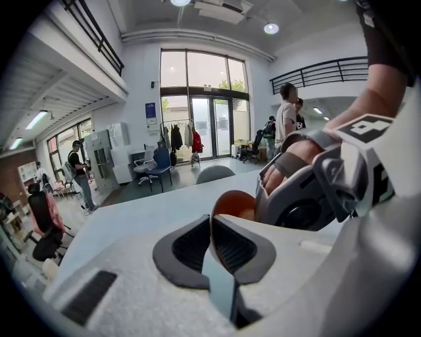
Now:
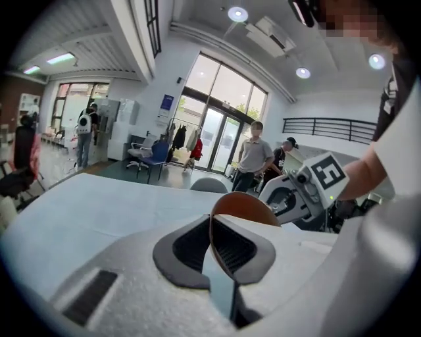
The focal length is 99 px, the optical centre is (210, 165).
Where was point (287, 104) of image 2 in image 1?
[268, 64]
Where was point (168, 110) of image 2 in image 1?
[155, 116]
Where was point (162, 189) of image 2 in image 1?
[170, 194]
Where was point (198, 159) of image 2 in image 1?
[201, 151]
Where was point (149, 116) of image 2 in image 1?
[140, 130]
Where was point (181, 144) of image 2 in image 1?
[180, 143]
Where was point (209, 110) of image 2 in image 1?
[193, 100]
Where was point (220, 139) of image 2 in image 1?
[215, 123]
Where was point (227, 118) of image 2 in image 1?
[214, 101]
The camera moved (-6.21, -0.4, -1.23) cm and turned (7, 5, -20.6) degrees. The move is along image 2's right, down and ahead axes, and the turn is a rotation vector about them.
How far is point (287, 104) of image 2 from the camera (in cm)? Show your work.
In image 1: (268, 64)
Lens distortion: too large to triangulate
Depth by eye ~ 398.8 cm
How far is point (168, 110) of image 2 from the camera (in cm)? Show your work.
In image 1: (155, 116)
Lens distortion: too large to triangulate
Depth by eye ~ 262.9 cm
